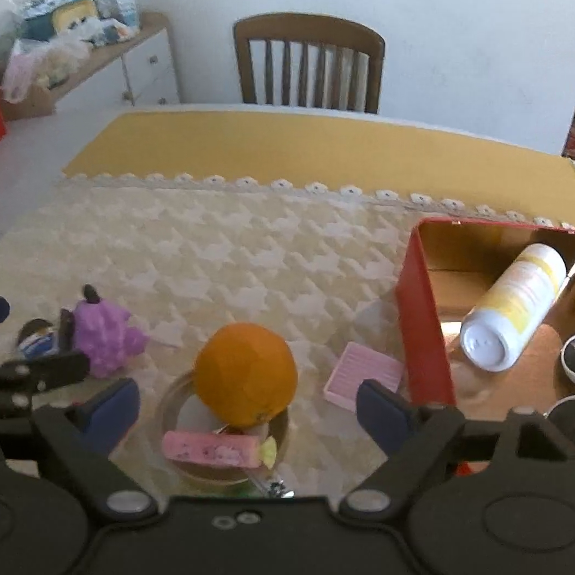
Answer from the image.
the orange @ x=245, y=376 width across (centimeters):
5.1
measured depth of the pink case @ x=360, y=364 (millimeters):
253
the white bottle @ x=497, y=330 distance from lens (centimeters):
20.9
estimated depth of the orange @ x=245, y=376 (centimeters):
18.6
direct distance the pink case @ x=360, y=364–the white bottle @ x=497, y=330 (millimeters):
91
